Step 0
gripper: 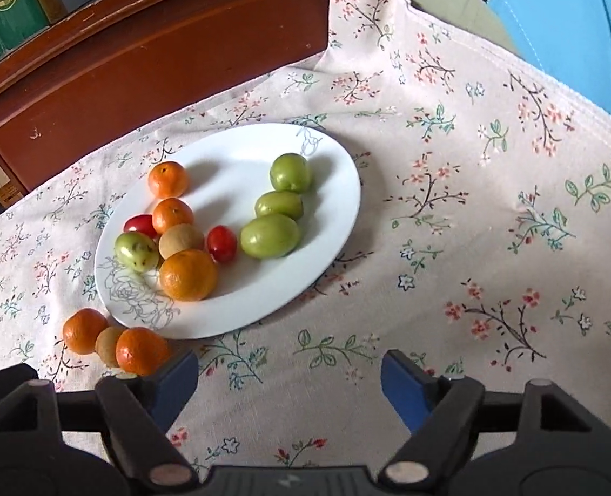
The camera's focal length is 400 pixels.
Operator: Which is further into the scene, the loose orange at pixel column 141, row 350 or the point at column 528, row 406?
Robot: loose orange at pixel column 141, row 350
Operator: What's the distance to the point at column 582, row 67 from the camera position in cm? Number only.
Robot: 15.0
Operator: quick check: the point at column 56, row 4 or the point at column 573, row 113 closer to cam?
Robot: point at column 573, row 113
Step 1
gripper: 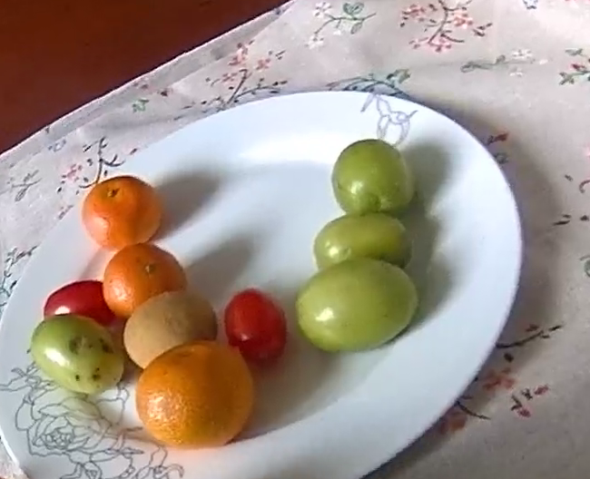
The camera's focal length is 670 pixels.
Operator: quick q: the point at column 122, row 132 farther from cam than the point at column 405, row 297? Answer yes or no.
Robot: yes
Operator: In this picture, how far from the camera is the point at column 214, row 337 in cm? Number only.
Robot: 21.7
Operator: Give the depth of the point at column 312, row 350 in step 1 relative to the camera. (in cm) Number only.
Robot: 21.4
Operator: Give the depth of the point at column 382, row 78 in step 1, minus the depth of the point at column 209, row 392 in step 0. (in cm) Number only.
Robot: 10.6
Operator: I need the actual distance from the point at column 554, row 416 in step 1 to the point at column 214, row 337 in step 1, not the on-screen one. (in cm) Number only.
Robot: 10.9
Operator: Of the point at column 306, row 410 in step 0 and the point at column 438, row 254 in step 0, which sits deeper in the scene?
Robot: point at column 438, row 254 in step 0
